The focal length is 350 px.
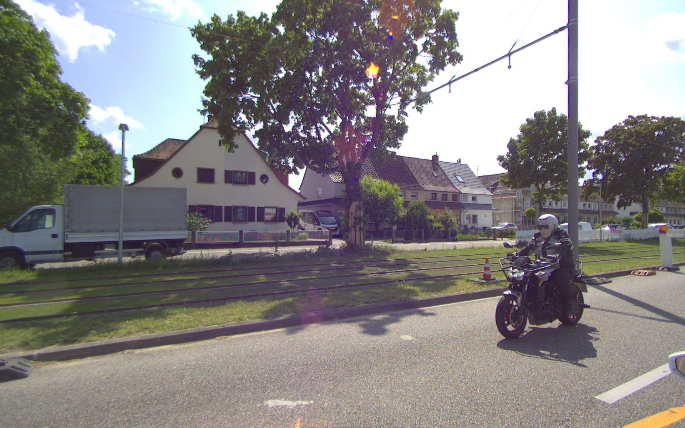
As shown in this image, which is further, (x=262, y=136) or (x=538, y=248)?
(x=262, y=136)

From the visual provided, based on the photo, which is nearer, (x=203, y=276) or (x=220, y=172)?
(x=203, y=276)

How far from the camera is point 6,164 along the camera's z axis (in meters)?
18.8

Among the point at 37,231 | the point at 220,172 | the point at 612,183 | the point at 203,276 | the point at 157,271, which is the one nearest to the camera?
the point at 203,276

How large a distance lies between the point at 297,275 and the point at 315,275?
0.52 metres

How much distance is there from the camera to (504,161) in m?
27.1

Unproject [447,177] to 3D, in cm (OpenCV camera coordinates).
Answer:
(1436, -531, 4902)

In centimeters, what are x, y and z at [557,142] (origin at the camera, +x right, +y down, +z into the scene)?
(1457, -490, 2413)

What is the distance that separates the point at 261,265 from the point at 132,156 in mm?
19894

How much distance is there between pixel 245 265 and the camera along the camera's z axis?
1216 centimetres

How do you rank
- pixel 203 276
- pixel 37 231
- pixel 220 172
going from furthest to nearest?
pixel 220 172 > pixel 37 231 > pixel 203 276

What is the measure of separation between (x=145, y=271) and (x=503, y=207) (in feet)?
176

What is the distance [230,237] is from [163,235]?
13.5m

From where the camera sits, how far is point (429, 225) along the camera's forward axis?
34.7m

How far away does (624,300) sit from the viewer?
22.3 feet

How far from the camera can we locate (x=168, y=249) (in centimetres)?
1352

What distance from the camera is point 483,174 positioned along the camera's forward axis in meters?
61.2

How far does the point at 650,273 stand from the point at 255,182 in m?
25.2

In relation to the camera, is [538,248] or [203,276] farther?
[203,276]

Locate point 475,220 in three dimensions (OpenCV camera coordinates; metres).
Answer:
(18.23, 0.58, 49.12)

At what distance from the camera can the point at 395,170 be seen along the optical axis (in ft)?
146

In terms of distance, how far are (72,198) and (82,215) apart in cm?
62

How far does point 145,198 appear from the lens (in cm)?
1294
